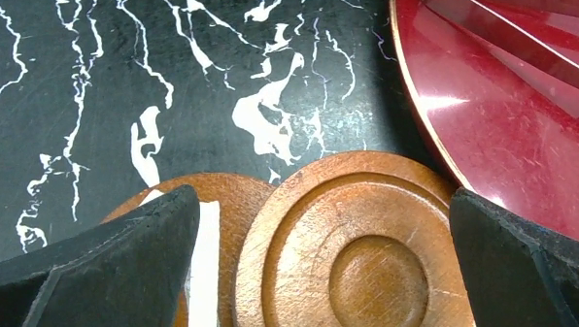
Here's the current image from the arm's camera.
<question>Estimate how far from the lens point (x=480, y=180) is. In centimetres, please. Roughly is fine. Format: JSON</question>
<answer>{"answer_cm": 19}</answer>
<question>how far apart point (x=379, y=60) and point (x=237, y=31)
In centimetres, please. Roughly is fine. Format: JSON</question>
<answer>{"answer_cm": 7}</answer>
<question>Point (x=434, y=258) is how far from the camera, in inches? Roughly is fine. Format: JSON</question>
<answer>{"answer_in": 6}</answer>
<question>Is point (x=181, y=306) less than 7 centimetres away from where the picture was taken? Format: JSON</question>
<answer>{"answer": false}</answer>
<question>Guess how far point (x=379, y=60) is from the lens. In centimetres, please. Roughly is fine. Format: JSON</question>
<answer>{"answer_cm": 21}</answer>
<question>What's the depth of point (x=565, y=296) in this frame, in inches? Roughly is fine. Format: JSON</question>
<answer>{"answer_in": 3}</answer>
